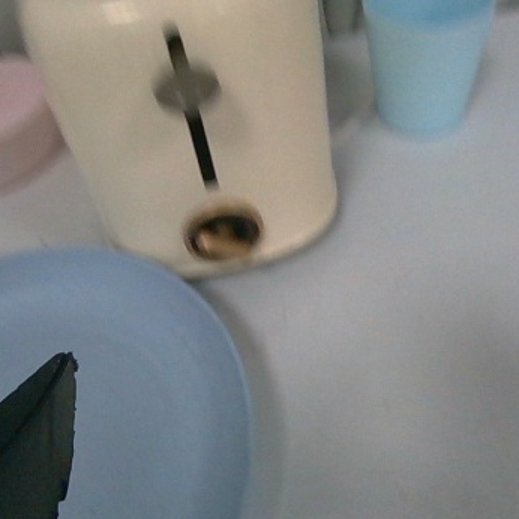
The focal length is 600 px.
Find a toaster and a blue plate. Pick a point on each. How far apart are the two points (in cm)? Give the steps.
Toaster: at (174, 44), depth ≈ 24.0 cm
Blue plate: at (164, 417), depth ≈ 30.2 cm
Gap in the image plane ≈ 17.1 cm
Depth gap = 30.2 − 24.0 = 6.2 cm
Distance = √(gap in the image plane² + depth gap²) = √(17.1² + 6.2²) = 18.2 cm
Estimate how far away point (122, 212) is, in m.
0.29
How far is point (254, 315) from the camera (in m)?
0.34
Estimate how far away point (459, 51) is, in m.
0.38
